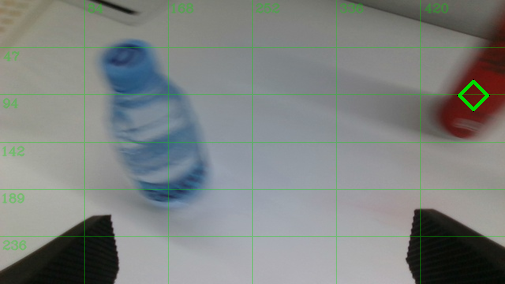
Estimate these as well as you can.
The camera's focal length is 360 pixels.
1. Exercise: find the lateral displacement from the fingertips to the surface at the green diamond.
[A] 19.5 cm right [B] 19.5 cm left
[A] 19.5 cm right
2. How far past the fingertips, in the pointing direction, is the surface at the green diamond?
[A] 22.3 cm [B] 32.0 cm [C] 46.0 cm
[A] 22.3 cm
